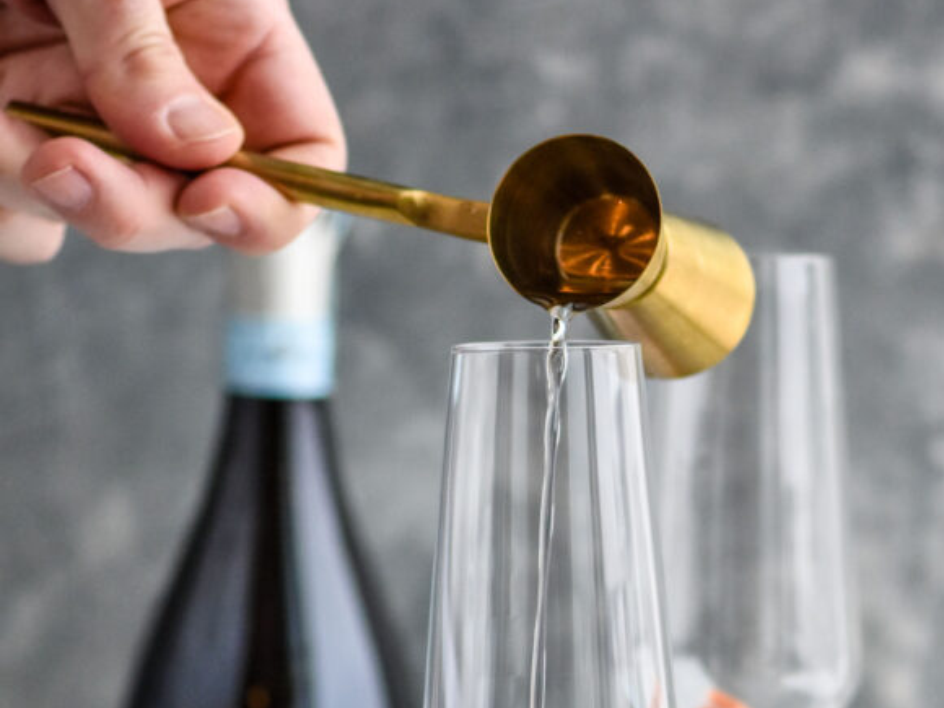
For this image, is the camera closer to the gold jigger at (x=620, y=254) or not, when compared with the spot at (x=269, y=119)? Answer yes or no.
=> yes
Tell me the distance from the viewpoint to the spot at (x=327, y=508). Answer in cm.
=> 107.4 cm
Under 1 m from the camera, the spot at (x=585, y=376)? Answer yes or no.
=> yes
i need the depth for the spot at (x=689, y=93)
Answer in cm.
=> 112.7 cm
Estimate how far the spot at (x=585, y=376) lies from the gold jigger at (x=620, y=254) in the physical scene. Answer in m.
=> 0.060 m
